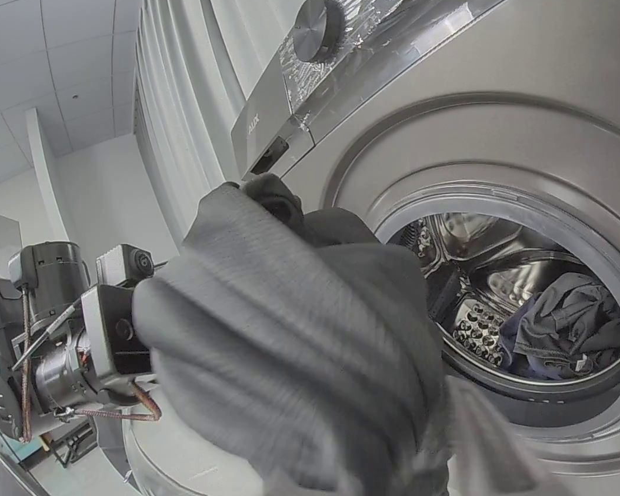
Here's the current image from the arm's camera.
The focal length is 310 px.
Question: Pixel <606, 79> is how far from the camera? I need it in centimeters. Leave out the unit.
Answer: 9.4

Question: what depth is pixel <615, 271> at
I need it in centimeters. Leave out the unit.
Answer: 13.3

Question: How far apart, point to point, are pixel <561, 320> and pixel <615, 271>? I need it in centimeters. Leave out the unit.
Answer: 22.7

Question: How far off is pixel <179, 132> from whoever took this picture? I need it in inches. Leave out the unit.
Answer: 72.1

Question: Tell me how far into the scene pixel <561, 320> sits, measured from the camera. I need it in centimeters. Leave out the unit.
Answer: 30.5

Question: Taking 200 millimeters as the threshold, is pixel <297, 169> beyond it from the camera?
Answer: Yep

